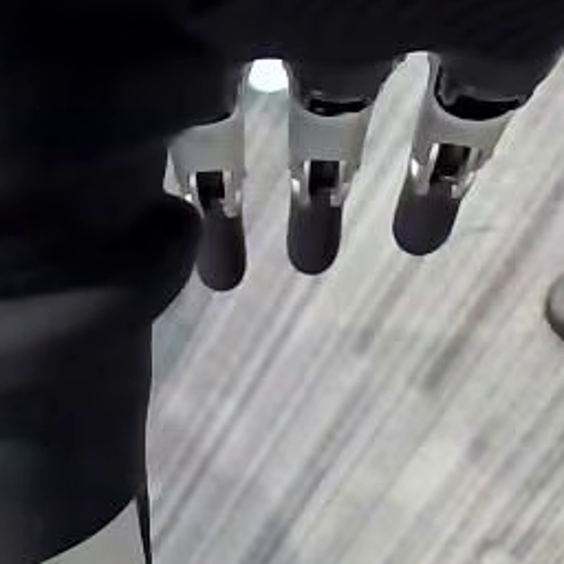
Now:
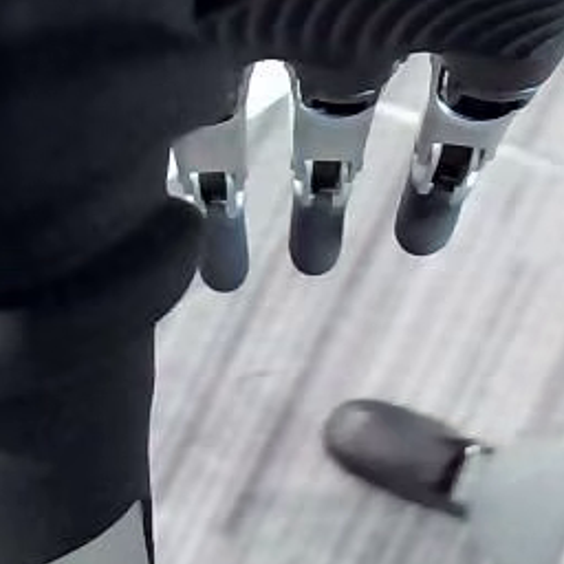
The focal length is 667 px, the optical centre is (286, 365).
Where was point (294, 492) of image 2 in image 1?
[503, 354]
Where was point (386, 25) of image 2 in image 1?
on the gripper
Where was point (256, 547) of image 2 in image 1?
[456, 404]
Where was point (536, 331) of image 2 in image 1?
out of view
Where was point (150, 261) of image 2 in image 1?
on the gripper
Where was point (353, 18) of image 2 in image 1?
on the gripper
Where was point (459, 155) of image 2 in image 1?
on the gripper
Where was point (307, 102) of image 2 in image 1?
on the gripper
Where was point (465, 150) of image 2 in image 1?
on the gripper
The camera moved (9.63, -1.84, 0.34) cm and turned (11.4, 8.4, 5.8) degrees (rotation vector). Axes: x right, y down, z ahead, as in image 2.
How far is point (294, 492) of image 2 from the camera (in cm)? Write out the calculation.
Match in image 1: (503, 354)
Lens distortion: small
Without the rotation = (503, 354) rotated by (-11.4, -8.4, -5.8) degrees = (406, 469)
Parallax in x = 406 - 294 = 112 px
Pixels from centre = 406 - 286 = 120 px
Depth = (focal length * move right - pixels from centre * move ahead) / parallax = (667 * 9.63 - 120 * 0.34) / 112 = (6423.21 - 40.8) / 112 = 6382.41 / 112 = 57.0 cm
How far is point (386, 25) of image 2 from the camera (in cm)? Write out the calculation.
Match in image 1: it moves with the camera, so can't triangulate
Depth by eye ~ 8.0 cm
